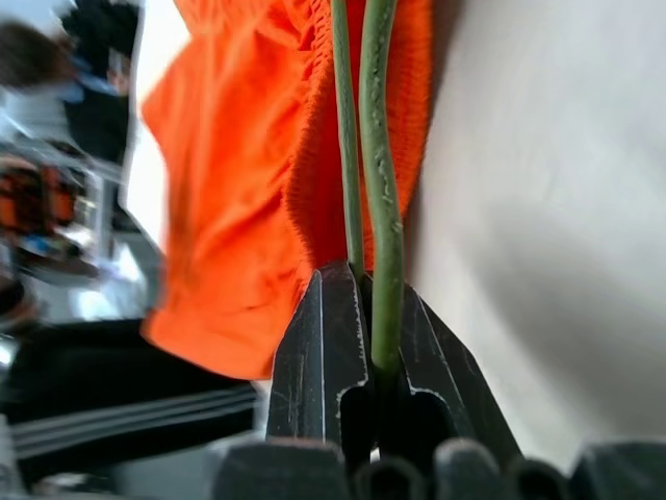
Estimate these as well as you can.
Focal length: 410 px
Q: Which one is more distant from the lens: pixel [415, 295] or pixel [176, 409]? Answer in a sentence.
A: Pixel [176, 409] is farther.
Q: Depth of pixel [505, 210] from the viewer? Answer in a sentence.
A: It's 12.0 centimetres away.
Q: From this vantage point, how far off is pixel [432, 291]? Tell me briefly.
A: Roughly 14.2 centimetres from the viewpoint.
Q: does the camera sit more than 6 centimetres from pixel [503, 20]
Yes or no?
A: yes
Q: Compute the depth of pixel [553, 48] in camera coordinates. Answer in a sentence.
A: Pixel [553, 48] sits about 10.9 centimetres away.
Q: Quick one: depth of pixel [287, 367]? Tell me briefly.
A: 6.5 centimetres, roughly.
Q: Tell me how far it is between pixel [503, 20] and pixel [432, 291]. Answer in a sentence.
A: That's roughly 8.7 centimetres.
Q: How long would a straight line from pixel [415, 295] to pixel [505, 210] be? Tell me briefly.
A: roughly 5.8 centimetres
